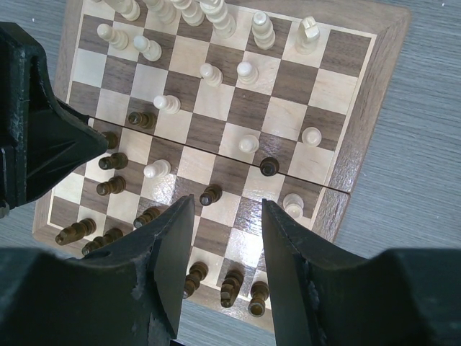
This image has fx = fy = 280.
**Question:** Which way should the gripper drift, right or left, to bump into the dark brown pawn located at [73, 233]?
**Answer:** left

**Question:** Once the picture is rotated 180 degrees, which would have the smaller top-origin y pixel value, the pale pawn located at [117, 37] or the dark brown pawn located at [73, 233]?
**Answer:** the dark brown pawn

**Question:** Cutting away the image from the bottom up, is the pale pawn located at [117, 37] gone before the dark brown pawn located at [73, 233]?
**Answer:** no

